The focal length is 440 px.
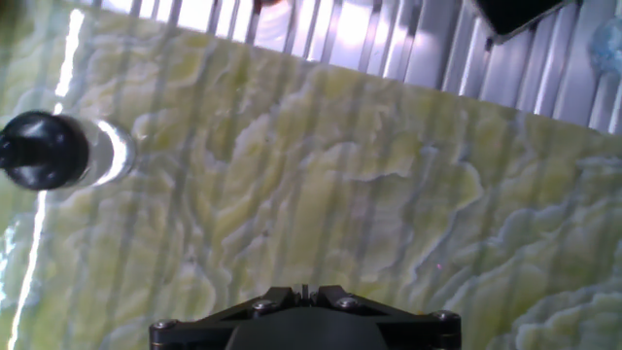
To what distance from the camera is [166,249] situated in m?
0.45

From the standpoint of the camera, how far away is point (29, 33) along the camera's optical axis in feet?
1.45

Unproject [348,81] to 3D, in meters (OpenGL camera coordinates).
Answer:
(0.035, 0.092, -0.447)

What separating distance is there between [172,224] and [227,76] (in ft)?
0.53

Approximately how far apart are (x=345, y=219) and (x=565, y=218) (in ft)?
0.74

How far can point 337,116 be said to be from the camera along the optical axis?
44.8cm

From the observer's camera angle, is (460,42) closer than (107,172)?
No

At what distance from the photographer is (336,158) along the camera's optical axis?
450mm

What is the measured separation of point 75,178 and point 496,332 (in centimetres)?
42.5

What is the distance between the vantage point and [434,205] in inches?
17.78

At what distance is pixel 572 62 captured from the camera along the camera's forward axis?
1.473 ft

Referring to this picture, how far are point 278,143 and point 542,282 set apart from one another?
307 mm

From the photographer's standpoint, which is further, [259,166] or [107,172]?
[259,166]

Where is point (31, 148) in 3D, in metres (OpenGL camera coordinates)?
(-0.202, 0.016, -0.315)

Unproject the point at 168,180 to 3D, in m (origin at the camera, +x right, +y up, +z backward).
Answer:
(-0.149, -0.010, -0.450)

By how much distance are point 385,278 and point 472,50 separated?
0.25 meters

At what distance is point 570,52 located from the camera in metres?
0.45

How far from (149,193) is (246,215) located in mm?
101

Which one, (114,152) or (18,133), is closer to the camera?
(18,133)

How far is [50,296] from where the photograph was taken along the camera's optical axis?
454 mm

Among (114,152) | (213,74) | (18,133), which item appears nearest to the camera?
(18,133)

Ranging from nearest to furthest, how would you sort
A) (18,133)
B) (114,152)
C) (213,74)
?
(18,133), (114,152), (213,74)

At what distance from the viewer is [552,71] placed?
449 millimetres
